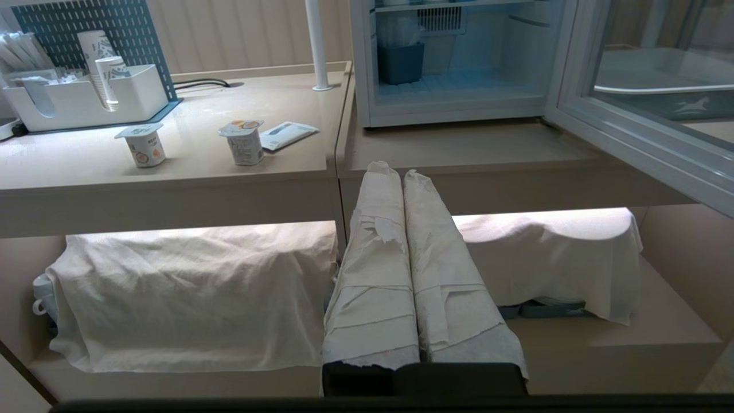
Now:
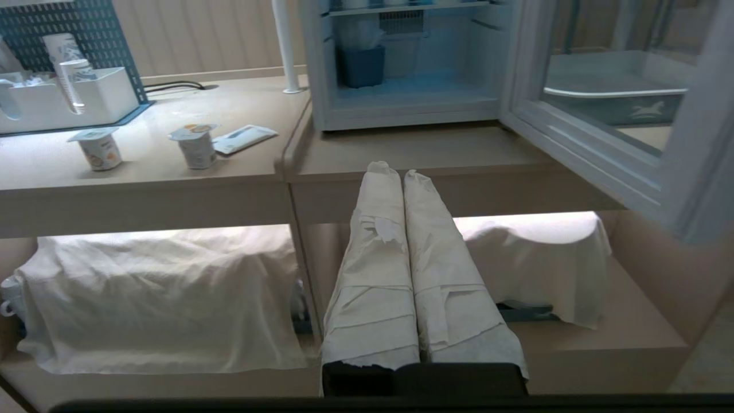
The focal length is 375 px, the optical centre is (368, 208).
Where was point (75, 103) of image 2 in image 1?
[109, 100]
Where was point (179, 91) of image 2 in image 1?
[205, 89]
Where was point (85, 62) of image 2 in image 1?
[119, 59]
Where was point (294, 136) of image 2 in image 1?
[340, 132]
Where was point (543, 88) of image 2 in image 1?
[594, 85]
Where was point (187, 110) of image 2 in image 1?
[217, 108]
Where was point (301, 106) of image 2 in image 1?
[339, 103]
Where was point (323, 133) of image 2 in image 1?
[365, 129]
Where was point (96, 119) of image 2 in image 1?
[129, 116]
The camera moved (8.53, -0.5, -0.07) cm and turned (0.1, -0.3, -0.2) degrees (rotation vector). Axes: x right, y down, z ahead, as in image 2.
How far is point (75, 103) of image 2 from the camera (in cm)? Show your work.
In image 1: (109, 100)
Lens distortion: small
With the camera's turn undone = (109, 100) rotated by (-0.1, 0.3, 0.2) degrees = (112, 100)
Disparity in x = 112 − 75 = 37 px
Pixels from centre = 112 − 368 = -256 px
Depth = (focal length × move right − pixels from centre × move ahead) / disparity = (375 × 8.53 − (-256) × (-0.07)) / 37 = (3198.75 − 17.92) / 37 = 3180.83 / 37 = 86.0 cm
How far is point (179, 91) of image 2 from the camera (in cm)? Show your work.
In image 1: (205, 89)
Lens distortion: small
With the camera's turn undone = (205, 89) rotated by (-0.1, 0.3, 0.2) degrees = (208, 89)
Disparity in x = 208 − 179 = 29 px
Pixels from centre = 208 − 368 = -160 px
Depth = (focal length × move right − pixels from centre × move ahead) / disparity = (375 × 8.53 − (-160) × (-0.07)) / 29 = (3198.75 − 11.2) / 29 = 3187.55 / 29 = 109.9 cm
